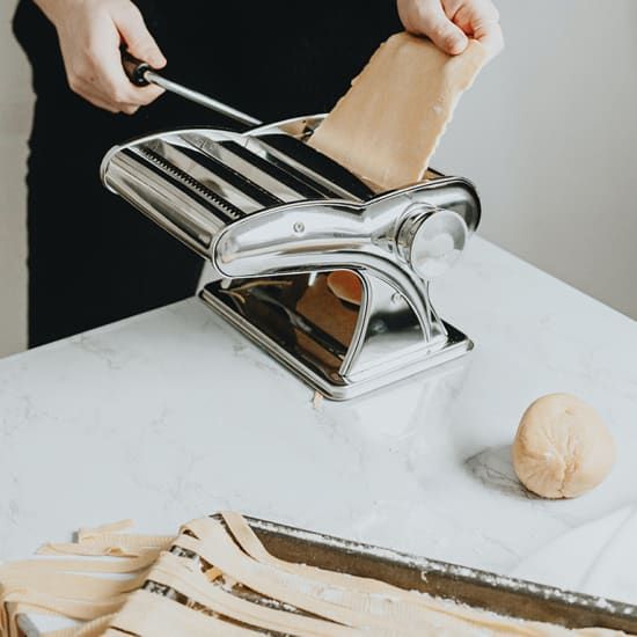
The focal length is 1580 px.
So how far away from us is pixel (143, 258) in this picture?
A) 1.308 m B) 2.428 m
A
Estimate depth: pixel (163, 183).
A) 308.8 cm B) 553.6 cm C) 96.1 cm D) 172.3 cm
C
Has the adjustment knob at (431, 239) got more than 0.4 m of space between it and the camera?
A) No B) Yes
B
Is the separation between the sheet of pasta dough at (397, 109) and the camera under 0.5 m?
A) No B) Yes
A
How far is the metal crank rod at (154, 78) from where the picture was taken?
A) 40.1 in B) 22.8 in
A
